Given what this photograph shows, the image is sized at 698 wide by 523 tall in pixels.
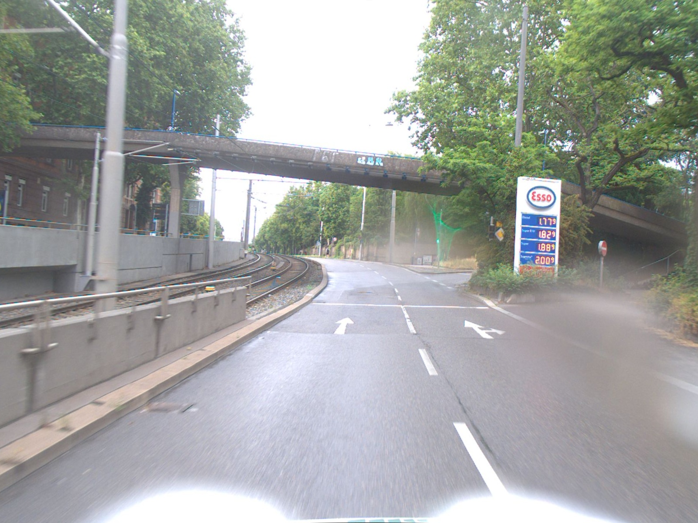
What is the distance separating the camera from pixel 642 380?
32.2ft

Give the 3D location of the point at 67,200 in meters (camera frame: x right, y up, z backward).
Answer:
(-23.95, 4.98, -60.59)

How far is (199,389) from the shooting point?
8349 millimetres

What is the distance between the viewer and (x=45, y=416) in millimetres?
5989

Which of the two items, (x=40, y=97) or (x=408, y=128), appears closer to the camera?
(x=408, y=128)

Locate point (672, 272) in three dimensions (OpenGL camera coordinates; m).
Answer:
(8.89, -0.27, -19.13)

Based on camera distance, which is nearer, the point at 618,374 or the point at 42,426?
the point at 42,426

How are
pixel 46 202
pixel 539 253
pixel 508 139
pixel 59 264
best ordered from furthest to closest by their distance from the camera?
pixel 46 202, pixel 508 139, pixel 539 253, pixel 59 264

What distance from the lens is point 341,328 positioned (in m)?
16.1

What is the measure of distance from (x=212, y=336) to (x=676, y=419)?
7.85m

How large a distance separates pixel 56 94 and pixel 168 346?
44372 mm

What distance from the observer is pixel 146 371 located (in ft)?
28.2

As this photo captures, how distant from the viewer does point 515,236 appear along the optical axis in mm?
29267

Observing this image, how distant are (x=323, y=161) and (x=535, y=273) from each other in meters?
14.5

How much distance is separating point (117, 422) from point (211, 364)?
3.60 meters

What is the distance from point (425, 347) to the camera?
12785 mm

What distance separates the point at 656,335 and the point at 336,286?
71.0 feet

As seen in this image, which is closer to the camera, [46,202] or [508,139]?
[508,139]

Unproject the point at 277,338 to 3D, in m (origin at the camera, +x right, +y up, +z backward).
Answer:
(-1.38, -1.42, -13.64)

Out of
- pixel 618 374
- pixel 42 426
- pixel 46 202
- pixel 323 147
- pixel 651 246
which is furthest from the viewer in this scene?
pixel 46 202

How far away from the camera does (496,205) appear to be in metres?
31.1

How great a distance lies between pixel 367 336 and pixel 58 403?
869cm

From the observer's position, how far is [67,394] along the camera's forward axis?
265 inches
